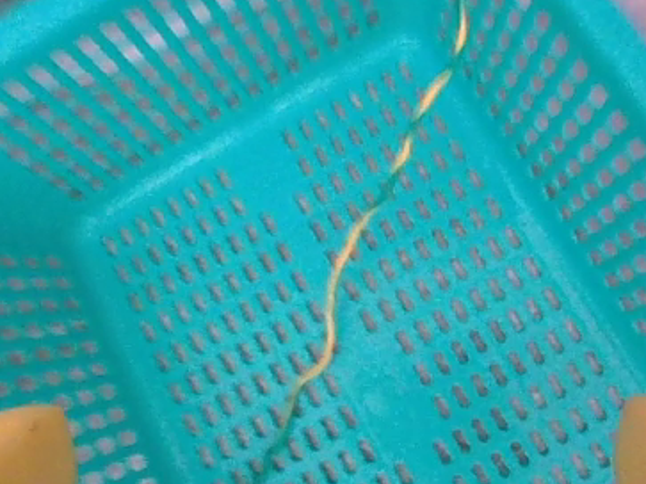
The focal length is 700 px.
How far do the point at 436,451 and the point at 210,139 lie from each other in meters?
0.170

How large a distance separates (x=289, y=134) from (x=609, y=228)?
0.488 ft

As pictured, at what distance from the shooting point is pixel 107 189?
32.5cm

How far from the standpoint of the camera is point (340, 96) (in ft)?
1.062

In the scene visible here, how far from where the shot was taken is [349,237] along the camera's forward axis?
31.1 centimetres

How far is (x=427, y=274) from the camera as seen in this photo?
30.4 centimetres

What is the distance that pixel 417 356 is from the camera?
299 millimetres

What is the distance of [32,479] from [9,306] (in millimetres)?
217

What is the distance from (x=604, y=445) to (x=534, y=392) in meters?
0.033

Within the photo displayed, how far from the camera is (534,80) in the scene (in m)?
0.252

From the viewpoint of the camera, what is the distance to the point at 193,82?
0.295 m

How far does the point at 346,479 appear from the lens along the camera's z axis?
29.7 centimetres

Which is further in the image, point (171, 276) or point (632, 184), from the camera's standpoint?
point (171, 276)

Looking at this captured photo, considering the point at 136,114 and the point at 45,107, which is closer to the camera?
the point at 45,107

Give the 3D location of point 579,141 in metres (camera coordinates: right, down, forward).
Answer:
(0.092, -0.036, 0.244)

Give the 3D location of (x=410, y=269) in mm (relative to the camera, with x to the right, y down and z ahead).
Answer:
(38, 12, 305)

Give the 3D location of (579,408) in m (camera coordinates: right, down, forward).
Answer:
(0.103, 0.067, 0.284)

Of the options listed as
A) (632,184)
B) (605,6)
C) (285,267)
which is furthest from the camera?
(285,267)

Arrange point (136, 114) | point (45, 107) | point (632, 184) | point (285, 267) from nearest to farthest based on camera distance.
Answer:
point (632, 184) < point (45, 107) < point (136, 114) < point (285, 267)

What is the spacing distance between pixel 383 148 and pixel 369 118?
0.016 meters

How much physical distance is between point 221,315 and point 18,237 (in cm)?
9.5

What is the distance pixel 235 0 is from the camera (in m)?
0.268
